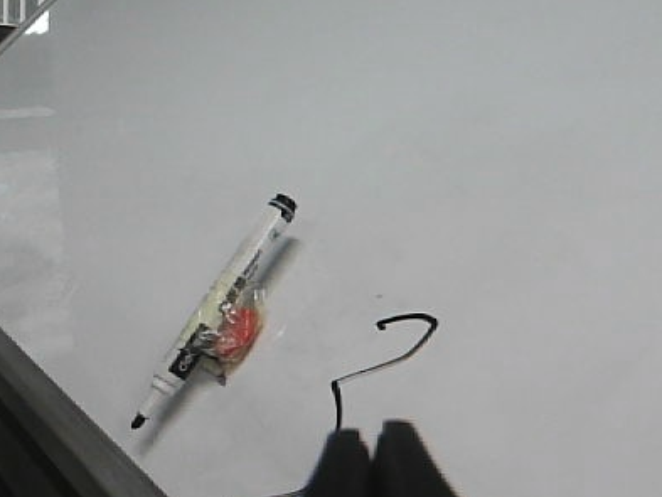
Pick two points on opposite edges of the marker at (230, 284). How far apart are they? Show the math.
Actual size ≈ 13.5 cm
Edges: (141, 425), (287, 196)
Size in pixels = sqrt((287 - 141)^2 + (425 - 196)^2) = 272 px
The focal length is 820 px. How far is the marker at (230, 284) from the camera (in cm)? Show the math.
Distance = focal length * actual size / size in pixels = 820 * 13.5 / 272 = 40.7 cm
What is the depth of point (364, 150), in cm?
46.9
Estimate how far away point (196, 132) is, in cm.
57.3
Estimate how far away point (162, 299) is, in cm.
47.9
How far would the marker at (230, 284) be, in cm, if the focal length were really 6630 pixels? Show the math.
Distance = focal length * actual size / size in pixels = 6630 * 13.5 / 272 = 329.1 cm
